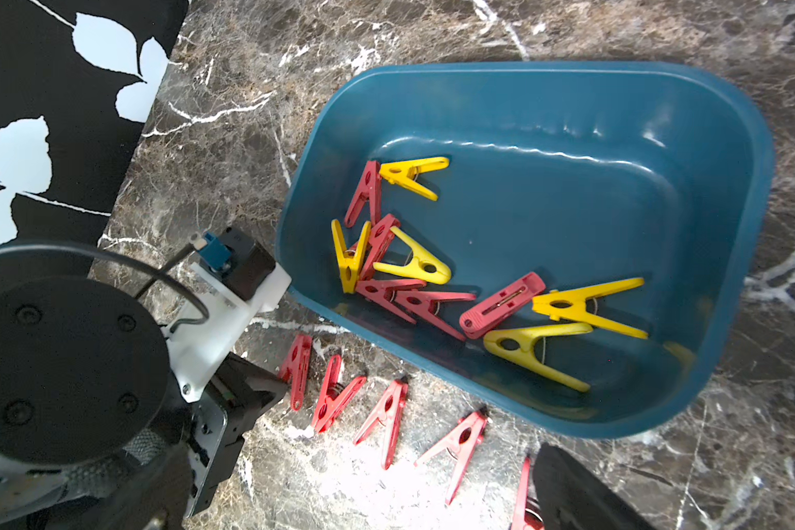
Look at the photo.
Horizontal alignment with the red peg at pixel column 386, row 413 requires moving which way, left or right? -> right
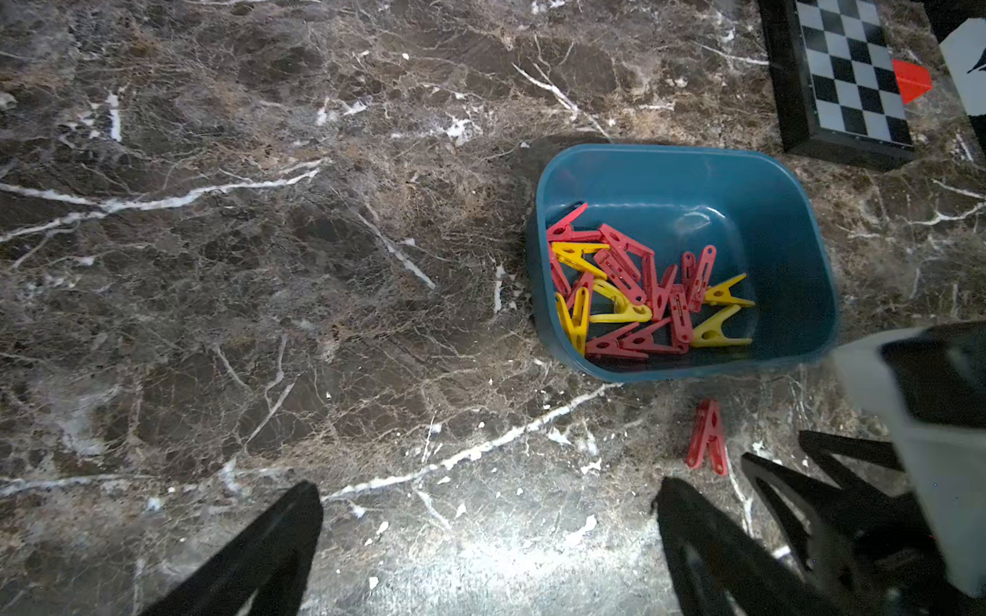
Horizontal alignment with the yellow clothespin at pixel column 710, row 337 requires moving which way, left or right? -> right
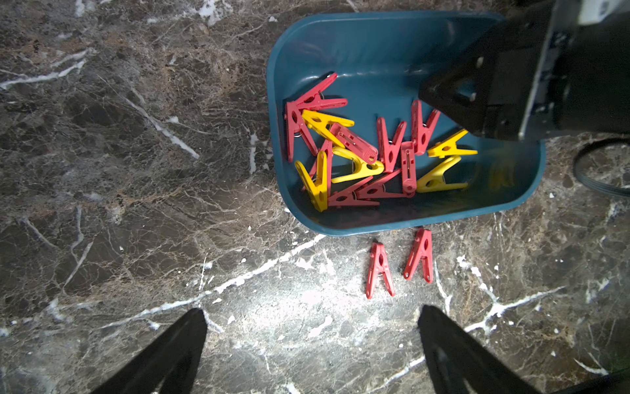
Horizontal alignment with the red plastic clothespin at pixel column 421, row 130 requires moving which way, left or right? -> right
